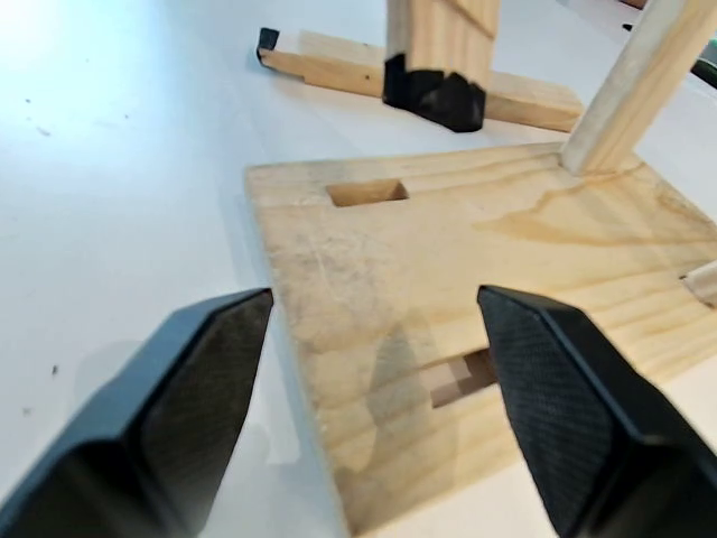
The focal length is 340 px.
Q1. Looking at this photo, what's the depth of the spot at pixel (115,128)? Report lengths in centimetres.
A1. 18.2 cm

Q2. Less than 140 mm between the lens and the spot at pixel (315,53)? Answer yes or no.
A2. no

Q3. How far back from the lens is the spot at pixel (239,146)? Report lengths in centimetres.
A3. 19.5 cm

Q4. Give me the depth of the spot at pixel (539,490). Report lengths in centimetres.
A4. 7.2 cm

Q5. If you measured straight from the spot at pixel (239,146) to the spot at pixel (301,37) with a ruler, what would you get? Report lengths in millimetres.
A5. 109 mm

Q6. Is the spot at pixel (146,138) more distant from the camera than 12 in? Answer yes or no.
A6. no

